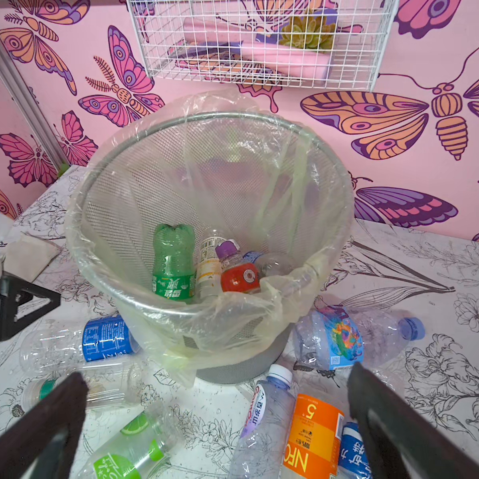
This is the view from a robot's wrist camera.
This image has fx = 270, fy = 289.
The small succulent at 297,37 is the target. How far do I shift sideways and vertically to align?
Answer: right: 9 cm / up: 14 cm
Is the green bottle at 172,238 within a radius of 10 cm around the gripper fingertips?
Answer: no
How much further along its pointing direction must the tool tip go to reach the level of the small succulent at 297,37?
Answer: roughly 30 cm
